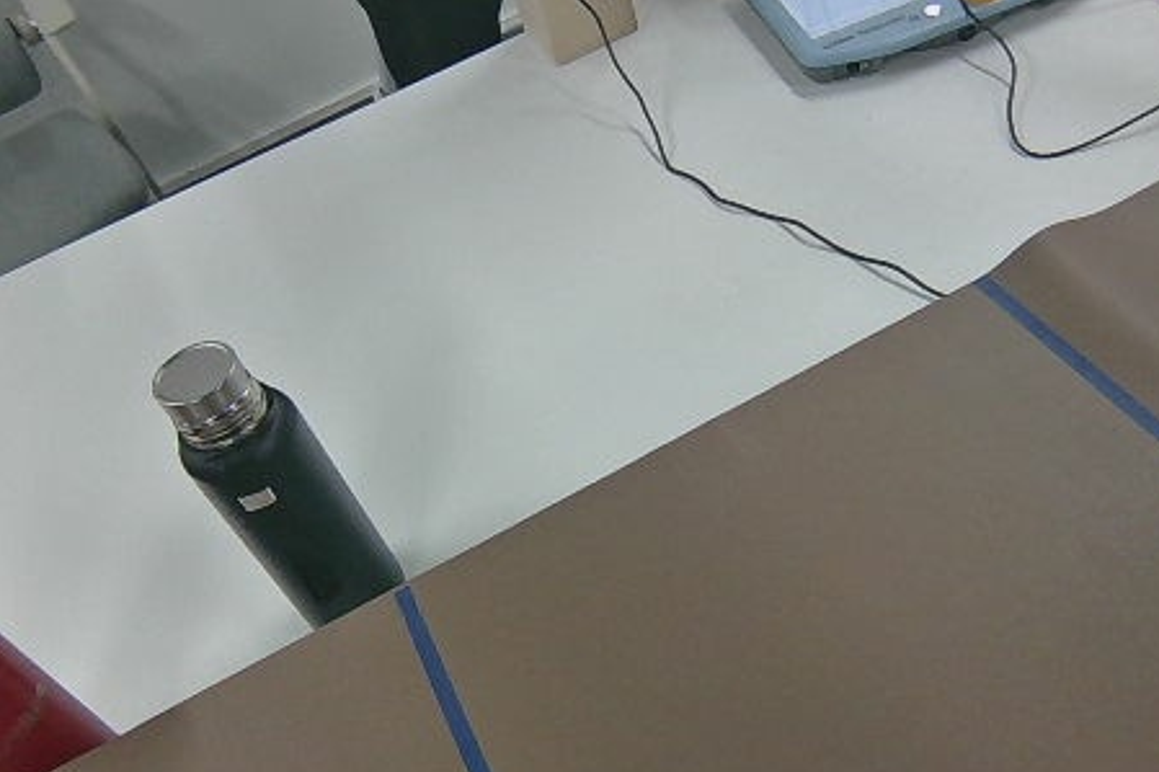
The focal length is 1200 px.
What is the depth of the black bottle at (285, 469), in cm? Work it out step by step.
Physical size ≈ 6.7 cm
Edges: (223, 515), (321, 444)
Size in pixels = √((321 - 223)² + (515 - 444)²) = 121 px
Distance = focal length · physical size / size in pixels = 1200 · 6.7 / 121 = 66.4 cm
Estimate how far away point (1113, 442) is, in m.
0.649
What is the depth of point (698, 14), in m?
1.214
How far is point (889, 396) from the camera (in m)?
0.703
